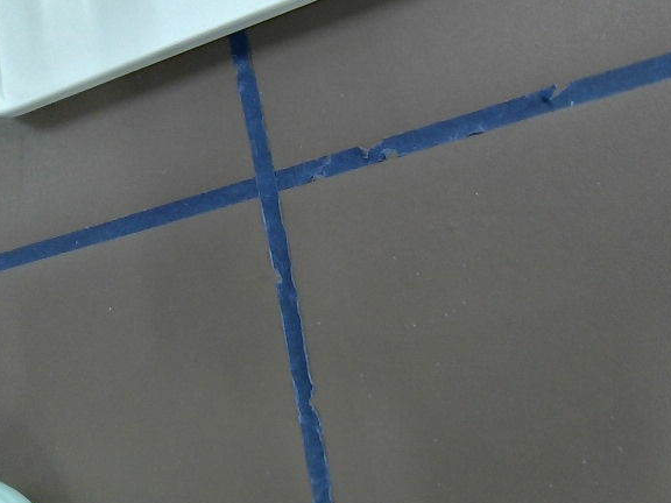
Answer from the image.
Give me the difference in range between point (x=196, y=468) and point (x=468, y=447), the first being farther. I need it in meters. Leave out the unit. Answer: 0.04
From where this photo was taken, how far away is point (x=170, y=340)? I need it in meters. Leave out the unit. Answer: 0.27
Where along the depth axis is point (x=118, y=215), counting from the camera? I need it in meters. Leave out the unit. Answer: 0.29
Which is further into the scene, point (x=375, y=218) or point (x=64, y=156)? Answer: point (x=64, y=156)
